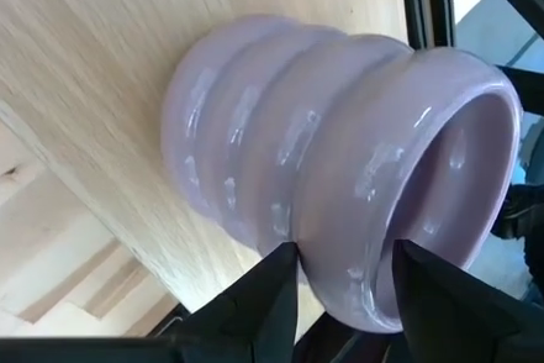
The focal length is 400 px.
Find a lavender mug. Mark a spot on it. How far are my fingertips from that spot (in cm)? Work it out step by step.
Where the fingertips would meet: at (344, 259), depth ≈ 11.0 cm
Lavender mug: at (341, 135), depth ≈ 9.8 cm
Ahead = object depth − fingertip depth = 9.8 − 11.0 = -1.2 cm
Right of the fingertips ≈ -0.2 cm
Down from the fingertips ≈ -3.2 cm
Total distance = √(ahead² + right² + down²) = √((-1.2)² + (-0.2)² + (-3.2)²) = 3.4 cm
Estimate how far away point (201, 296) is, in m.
0.209
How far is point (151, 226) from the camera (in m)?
0.172
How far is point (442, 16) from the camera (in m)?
0.458
